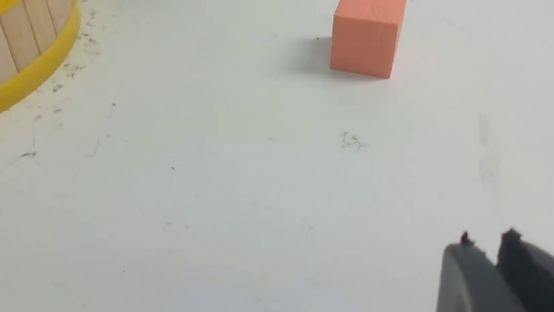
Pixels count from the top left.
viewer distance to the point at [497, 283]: 88 mm
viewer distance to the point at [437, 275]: 266 mm
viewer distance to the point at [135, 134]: 315 mm
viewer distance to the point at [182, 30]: 378 mm
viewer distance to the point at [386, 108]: 336 mm
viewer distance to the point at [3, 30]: 303 mm
